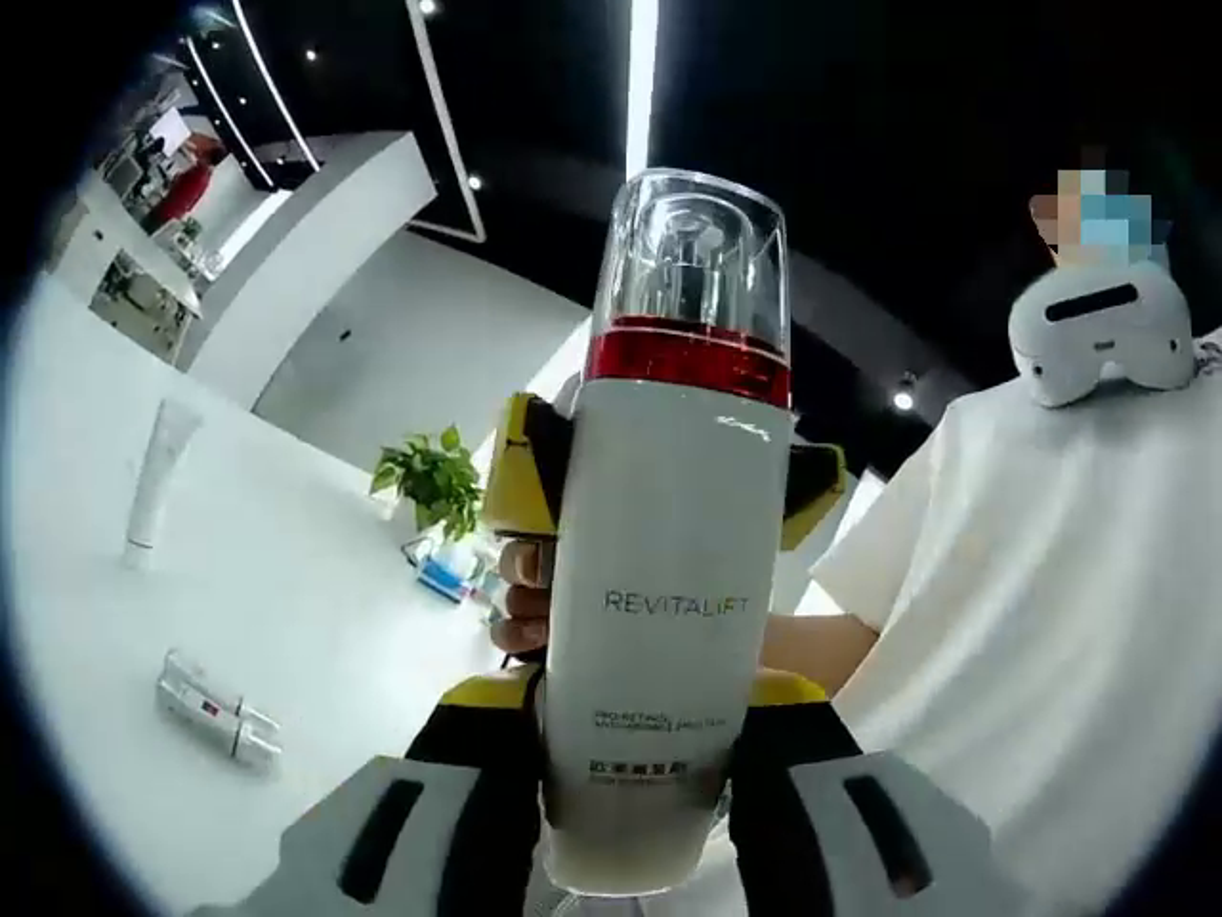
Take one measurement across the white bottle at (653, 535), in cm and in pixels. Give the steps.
Actual span ≈ 3.9 cm
Endpoints: (560, 522), (775, 552)
Span in the image = √((775 - 560)² + (552 - 522)²) = 217 px
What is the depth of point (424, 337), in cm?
268.9
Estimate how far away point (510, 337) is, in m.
2.770
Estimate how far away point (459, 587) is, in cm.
93.9
